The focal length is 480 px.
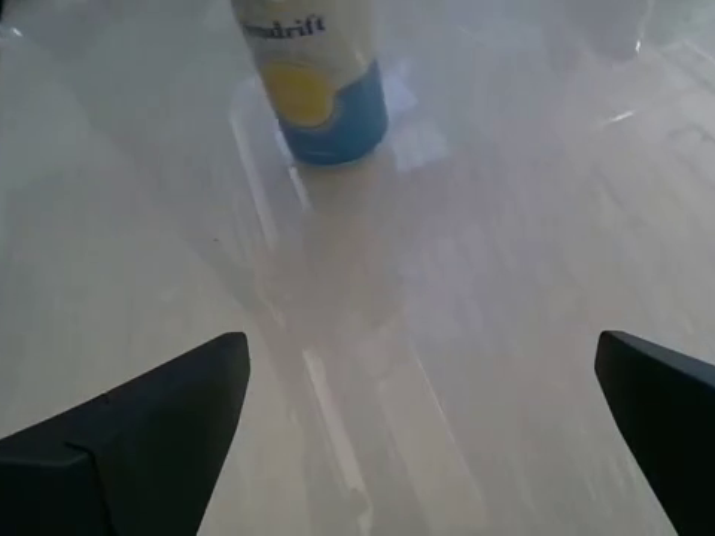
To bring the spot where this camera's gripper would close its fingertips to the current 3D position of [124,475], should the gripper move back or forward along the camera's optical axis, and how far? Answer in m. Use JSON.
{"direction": "back", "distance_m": 0.042}

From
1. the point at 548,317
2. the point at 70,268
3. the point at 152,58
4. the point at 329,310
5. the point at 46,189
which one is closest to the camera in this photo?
the point at 548,317

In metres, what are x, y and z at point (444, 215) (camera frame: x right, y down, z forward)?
(0.049, -0.030, 0.269)

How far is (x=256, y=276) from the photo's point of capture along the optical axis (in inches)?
10.64

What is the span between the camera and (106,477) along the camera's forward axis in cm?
6.3

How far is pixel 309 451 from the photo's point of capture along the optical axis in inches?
8.48

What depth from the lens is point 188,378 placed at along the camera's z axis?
83 mm

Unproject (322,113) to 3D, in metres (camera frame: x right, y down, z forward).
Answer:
(-0.019, -0.085, 0.268)

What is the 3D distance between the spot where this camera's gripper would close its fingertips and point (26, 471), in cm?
7.6

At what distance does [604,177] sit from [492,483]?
0.175 m

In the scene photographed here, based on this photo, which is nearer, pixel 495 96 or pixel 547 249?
pixel 547 249

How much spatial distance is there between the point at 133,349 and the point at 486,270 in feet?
0.622

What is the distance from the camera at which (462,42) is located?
0.347 metres

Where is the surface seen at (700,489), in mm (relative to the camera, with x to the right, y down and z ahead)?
(55, 36, 74)

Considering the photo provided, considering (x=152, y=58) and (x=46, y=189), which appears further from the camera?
(x=152, y=58)

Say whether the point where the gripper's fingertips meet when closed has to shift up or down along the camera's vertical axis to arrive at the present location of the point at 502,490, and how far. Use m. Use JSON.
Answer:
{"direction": "down", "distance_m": 0.072}

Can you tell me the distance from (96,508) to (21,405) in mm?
241

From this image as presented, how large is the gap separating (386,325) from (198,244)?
126 millimetres

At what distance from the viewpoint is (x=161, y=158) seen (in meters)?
0.336

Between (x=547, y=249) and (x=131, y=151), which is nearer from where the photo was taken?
(x=547, y=249)

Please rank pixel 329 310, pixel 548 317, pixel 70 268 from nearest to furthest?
pixel 548 317 < pixel 329 310 < pixel 70 268

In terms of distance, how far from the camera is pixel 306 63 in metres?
0.240

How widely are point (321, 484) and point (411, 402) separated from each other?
5.2 centimetres

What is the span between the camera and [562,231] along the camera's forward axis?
25.0 cm

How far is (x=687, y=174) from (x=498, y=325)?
5.50 inches

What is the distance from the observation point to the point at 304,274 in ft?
0.870

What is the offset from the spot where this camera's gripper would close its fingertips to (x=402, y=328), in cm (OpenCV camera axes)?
(0.6, 1.1, 13.0)
